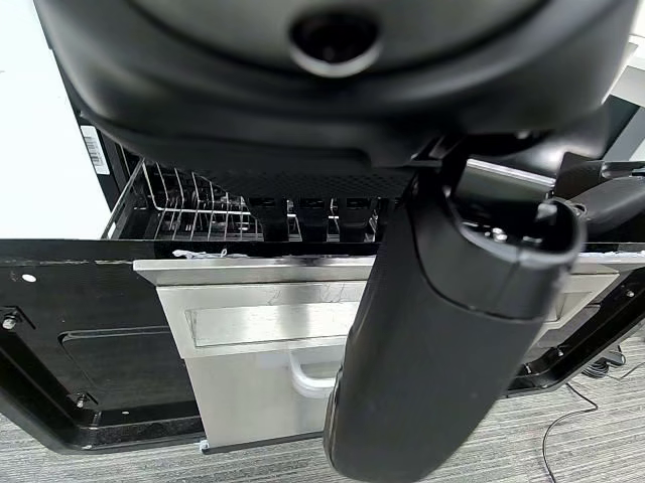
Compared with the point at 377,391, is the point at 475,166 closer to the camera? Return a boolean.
True
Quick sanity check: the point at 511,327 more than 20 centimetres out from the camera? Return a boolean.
False
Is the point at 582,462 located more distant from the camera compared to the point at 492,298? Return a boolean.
True
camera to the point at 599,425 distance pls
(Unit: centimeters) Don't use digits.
Eighty-two centimetres
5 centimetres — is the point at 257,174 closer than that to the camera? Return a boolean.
False
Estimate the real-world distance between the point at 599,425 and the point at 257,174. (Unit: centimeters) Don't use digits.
One hundred fifteen centimetres
